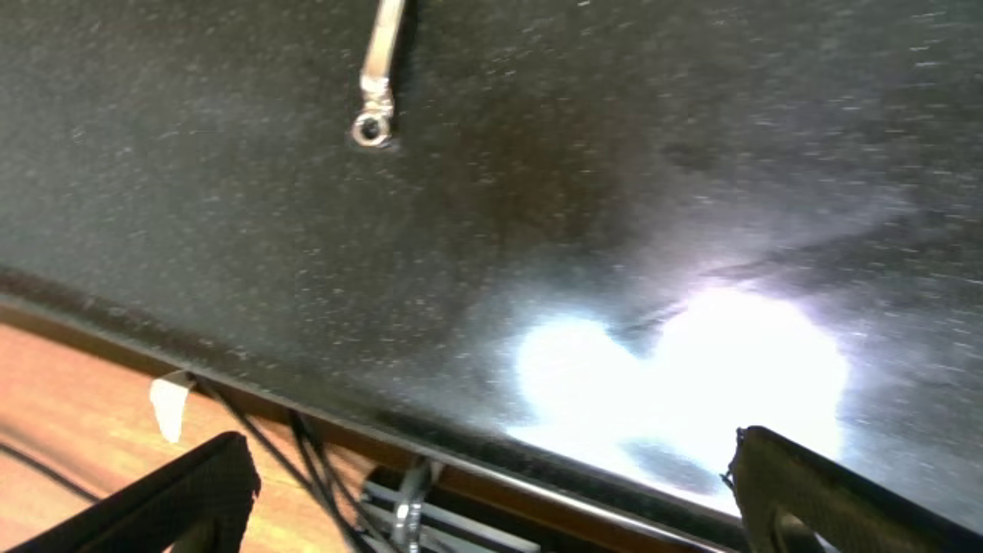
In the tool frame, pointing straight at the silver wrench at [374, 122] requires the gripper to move up.
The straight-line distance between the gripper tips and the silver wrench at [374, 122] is 8.0 inches.
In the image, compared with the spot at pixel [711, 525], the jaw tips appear higher.
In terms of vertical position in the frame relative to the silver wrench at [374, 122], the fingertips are further down.
